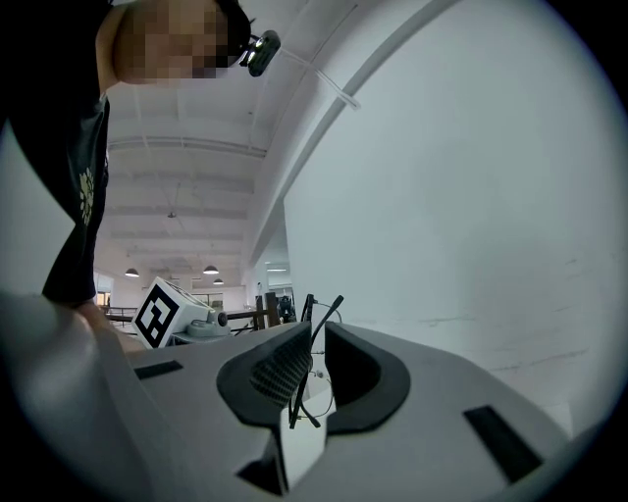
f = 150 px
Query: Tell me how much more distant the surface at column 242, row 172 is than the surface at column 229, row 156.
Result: Just about 0.46 meters.
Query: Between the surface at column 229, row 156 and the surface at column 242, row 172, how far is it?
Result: Close to 0.48 meters.
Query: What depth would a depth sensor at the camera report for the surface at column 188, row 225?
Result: I'd say 3.69 meters.
